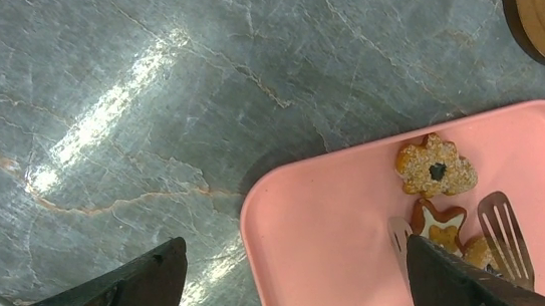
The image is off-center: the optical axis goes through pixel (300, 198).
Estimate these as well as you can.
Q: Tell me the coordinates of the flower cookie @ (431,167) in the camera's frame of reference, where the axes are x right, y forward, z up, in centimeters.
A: (7.8, 23.5, 1.9)
